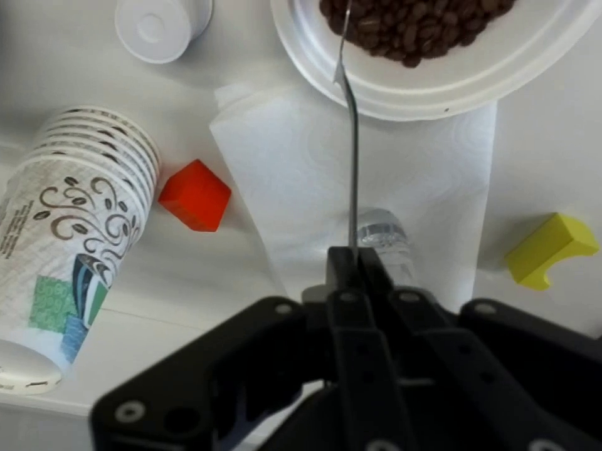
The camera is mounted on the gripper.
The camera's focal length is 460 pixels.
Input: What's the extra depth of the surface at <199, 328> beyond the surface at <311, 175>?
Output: 171 mm
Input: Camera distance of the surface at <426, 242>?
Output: 403 mm
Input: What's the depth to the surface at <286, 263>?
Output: 416 mm
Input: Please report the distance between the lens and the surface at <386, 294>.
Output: 134 mm
